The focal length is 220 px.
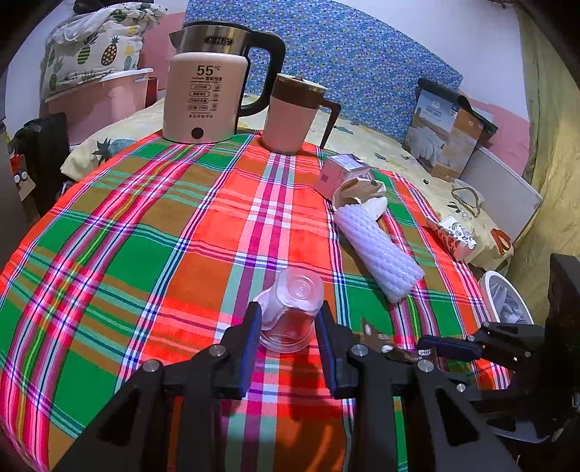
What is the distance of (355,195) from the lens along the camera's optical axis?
25.0cm

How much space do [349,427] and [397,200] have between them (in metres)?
0.36

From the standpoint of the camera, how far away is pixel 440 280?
22.9 centimetres

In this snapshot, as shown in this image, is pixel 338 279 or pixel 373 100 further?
pixel 373 100

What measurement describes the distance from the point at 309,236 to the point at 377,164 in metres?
0.72

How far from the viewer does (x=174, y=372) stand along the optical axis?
6.5 centimetres

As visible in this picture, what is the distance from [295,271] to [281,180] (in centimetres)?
20.3

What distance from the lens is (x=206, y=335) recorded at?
12.5 centimetres

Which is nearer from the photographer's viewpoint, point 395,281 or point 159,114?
point 395,281

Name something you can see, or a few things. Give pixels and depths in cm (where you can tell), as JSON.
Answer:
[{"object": "small pink carton", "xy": [337, 171], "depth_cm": 25.3}, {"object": "sachet", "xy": [381, 341]}, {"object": "pink mug", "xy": [294, 113], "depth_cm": 30.9}, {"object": "pink kettle", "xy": [207, 84], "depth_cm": 25.2}, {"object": "white bin", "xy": [508, 301]}, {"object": "upside-down clear glass cup", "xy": [290, 309]}]

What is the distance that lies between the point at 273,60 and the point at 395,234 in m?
0.36

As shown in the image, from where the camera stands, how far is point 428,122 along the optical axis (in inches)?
40.71

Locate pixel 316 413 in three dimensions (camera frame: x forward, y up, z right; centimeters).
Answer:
(10.5, -9.5, 1.7)

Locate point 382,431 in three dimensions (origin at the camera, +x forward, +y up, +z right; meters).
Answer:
(0.040, -0.047, 0.025)

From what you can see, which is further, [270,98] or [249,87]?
[249,87]

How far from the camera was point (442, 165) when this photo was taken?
1053 millimetres

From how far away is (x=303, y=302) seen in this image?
0.337ft

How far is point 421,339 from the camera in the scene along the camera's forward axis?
152 millimetres
